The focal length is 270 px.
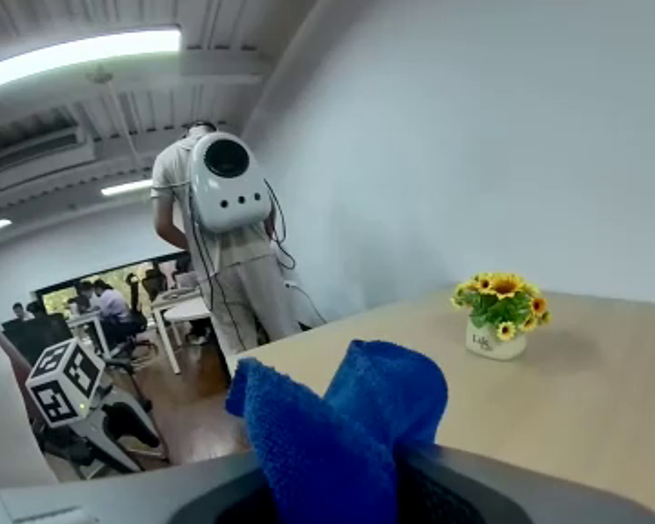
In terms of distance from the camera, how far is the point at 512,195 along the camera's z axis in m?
0.847

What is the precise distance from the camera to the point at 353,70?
1423 millimetres

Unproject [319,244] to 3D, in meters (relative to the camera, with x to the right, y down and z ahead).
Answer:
(-0.063, -0.132, 2.104)

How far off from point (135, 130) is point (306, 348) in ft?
12.965

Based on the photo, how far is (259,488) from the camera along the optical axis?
0.060 meters

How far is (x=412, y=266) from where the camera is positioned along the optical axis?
52.88 inches

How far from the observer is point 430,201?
1.177 meters

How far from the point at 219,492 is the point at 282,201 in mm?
2575

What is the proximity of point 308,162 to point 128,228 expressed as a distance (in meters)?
3.988

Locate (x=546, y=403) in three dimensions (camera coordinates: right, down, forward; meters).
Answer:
(0.310, 0.193, 0.284)

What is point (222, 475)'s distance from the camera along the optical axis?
0.064 m

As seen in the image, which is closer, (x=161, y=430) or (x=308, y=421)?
(x=308, y=421)

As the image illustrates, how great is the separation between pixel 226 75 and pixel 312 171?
129.3 cm

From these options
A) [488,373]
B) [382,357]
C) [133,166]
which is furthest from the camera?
[133,166]

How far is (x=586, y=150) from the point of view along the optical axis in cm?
59.4

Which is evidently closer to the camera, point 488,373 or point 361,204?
point 488,373

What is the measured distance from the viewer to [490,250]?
0.956 m

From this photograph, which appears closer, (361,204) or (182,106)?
(361,204)

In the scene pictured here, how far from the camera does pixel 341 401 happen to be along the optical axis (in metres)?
0.094

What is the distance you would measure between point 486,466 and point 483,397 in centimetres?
37.0

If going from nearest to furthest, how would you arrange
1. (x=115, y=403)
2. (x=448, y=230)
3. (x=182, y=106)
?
(x=115, y=403)
(x=448, y=230)
(x=182, y=106)

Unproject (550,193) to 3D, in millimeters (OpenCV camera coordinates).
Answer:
(706, -248, 724)

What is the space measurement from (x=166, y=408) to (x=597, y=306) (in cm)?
260.4
